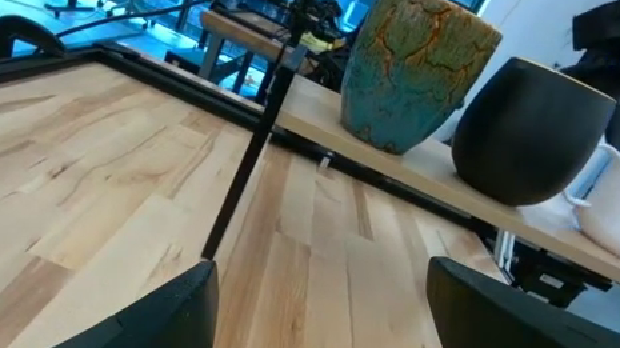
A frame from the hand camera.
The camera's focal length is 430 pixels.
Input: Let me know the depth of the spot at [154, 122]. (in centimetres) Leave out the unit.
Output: 59.9
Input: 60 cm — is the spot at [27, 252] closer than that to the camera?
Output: yes
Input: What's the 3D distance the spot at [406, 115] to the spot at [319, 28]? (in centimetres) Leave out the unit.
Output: 223.2
